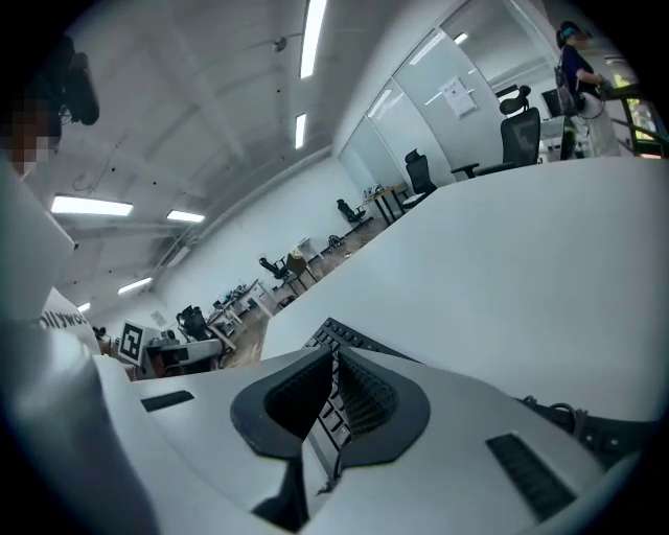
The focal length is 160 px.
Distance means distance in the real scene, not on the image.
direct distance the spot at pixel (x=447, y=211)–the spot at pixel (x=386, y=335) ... 0.45 m
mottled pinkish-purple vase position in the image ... Not in the image
